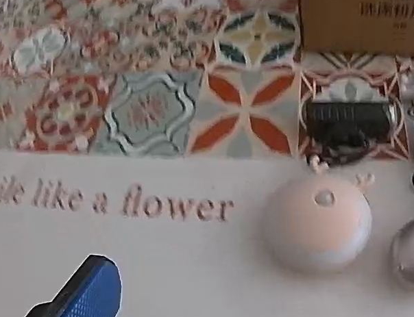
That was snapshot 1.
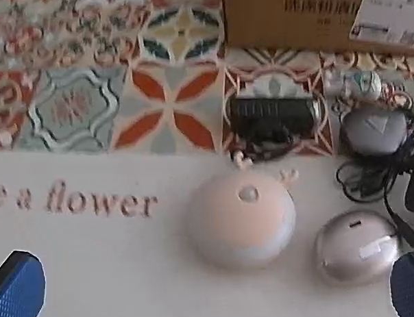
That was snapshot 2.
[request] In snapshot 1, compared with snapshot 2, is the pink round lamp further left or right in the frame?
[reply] Right
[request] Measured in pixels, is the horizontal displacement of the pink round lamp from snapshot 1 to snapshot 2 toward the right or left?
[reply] Left
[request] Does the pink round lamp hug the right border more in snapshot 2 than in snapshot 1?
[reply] No
